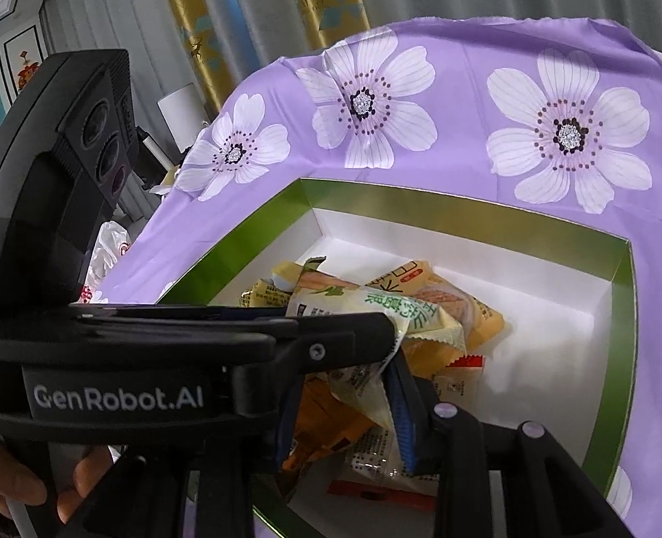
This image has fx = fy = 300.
Which has the larger distance to the camera, the point at column 268, row 149 or the point at column 395, row 53?
A) the point at column 395, row 53
B) the point at column 268, row 149
B
need distance the point at column 345, row 101 to the point at column 463, row 262
A) 0.547m
B) 0.321m
C) 0.931m
D) 0.189m
B
camera distance: the point at column 159, row 112 less than the point at column 463, row 262?
A) No
B) Yes
A
What depth does the camera see the point at column 345, row 101 at?
A) 0.393m
B) 1.185m
C) 0.226m
D) 0.682m
A
Which would the camera see as farther away: the point at column 193, row 191 or the point at column 574, row 324?
A) the point at column 574, row 324
B) the point at column 193, row 191
B
dist the point at column 193, row 191 to the point at column 268, row 149?
A) 0.160m
B) 0.254m
A
